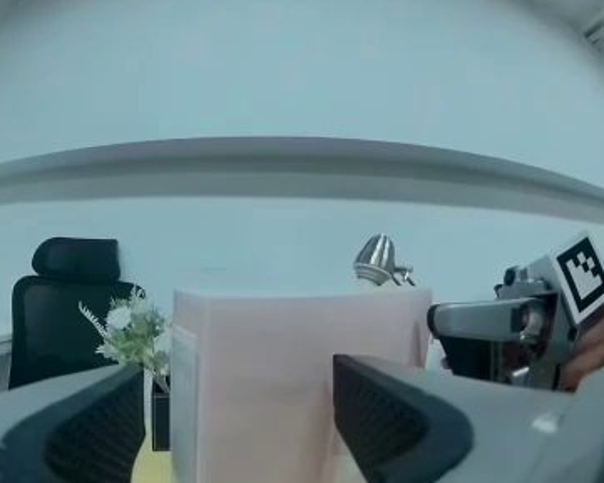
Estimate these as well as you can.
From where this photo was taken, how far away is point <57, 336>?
approx. 54.6 cm
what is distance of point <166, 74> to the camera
approx. 73.9 cm
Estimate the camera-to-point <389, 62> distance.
approx. 88.1 cm
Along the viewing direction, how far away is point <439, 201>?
approx. 99.1 cm
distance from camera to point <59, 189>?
approx. 75.5 cm
